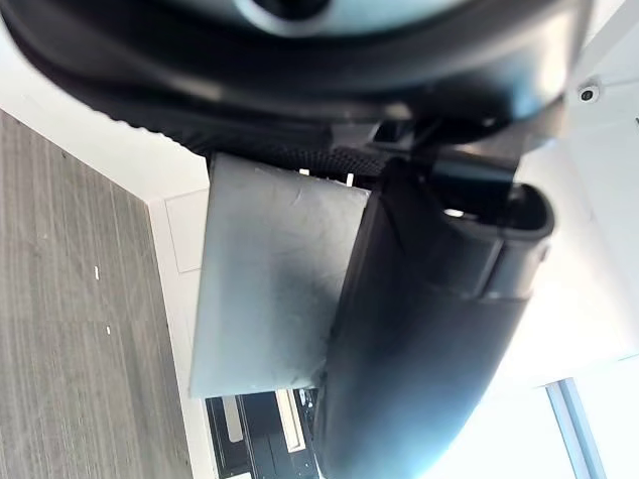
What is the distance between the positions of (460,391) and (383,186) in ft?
0.143

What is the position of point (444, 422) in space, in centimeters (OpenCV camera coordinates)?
(2.7, 3.9, 6.2)

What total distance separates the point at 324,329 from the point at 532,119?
6.7 centimetres

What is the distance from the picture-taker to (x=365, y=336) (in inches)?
2.50

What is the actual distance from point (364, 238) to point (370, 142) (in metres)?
0.020

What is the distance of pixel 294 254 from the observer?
0.085 m

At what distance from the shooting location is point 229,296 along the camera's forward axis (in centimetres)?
8.2

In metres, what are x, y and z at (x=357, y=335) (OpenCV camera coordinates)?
(0.008, 0.021, 0.066)

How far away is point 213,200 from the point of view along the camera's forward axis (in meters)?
0.080

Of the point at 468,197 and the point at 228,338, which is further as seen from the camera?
the point at 228,338

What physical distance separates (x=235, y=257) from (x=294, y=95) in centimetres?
4.6

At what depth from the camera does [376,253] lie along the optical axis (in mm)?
60

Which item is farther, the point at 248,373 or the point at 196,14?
the point at 248,373

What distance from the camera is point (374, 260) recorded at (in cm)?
6.1

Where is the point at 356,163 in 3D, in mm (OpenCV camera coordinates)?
(9, -19, 76)

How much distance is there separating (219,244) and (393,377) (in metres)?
0.053

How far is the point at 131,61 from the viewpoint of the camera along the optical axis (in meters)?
0.046

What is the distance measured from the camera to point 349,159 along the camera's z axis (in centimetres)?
7.3

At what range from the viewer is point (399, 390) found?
0.200 ft

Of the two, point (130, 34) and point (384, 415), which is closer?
point (130, 34)

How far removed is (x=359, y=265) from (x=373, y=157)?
0.080 feet
